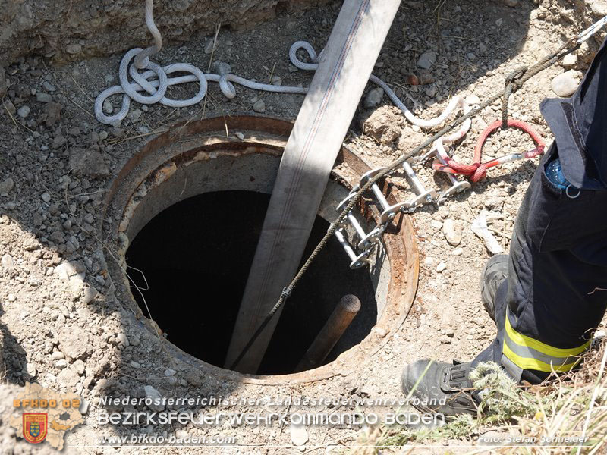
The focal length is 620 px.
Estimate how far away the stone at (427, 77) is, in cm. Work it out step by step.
Opposite edges: (418, 78), (435, 78)
True size ≈ 9.4 cm
Apparent size = 435 − 418 = 17 px
Distance = focal length × true size / apparent size = 620 × 9.4 / 17 = 342.8 cm
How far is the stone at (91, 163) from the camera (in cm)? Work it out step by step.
Opposite edges: (68, 163), (108, 163)
True size ≈ 18.3 cm
Apparent size = 108 − 68 = 40 px
Distance = focal length × true size / apparent size = 620 × 18.3 / 40 = 283.6 cm
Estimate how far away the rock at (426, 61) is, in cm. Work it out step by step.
Opposite edges: (417, 61), (435, 61)
True size ≈ 10.3 cm
Apparent size = 435 − 417 = 18 px
Distance = focal length × true size / apparent size = 620 × 10.3 / 18 = 354.8 cm
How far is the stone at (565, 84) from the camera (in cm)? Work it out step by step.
Opposite edges: (550, 82), (579, 82)
True size ≈ 16.1 cm
Apparent size = 579 − 550 = 29 px
Distance = focal length × true size / apparent size = 620 × 16.1 / 29 = 344.2 cm
